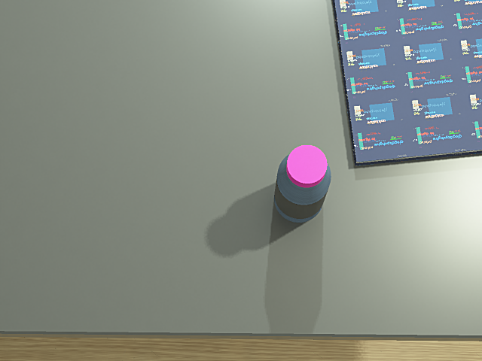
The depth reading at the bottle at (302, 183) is 78.3 cm.
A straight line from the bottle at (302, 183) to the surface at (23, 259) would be 25.5 cm long.
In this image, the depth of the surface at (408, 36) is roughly 91.5 cm.
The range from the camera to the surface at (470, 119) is 89.6 cm.
